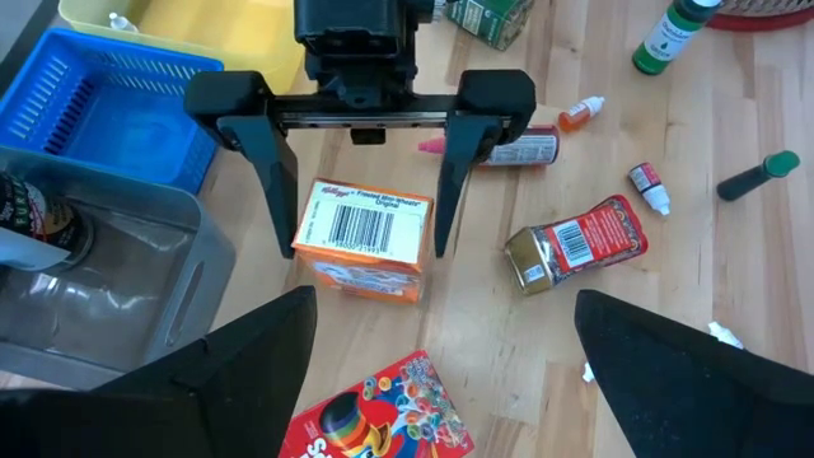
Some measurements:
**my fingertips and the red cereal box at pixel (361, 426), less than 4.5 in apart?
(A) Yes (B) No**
B

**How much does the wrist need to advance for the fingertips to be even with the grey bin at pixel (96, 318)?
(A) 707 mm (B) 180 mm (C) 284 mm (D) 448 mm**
B

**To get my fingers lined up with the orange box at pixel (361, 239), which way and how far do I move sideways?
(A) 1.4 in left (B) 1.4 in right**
A

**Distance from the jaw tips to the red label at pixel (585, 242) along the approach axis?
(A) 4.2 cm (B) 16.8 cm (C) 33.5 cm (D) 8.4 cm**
B

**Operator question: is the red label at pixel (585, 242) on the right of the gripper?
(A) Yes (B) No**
A

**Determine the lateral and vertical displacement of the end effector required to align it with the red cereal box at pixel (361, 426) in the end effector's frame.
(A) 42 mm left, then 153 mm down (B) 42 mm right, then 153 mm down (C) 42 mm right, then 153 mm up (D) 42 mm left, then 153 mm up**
A

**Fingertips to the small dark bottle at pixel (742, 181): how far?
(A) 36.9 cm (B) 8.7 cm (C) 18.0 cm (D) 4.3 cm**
A

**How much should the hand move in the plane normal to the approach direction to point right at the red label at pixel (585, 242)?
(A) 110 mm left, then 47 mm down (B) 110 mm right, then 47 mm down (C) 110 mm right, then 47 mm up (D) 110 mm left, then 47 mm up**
B

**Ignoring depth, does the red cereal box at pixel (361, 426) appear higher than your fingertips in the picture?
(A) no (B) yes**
A

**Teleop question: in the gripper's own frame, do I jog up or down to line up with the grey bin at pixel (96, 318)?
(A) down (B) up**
A

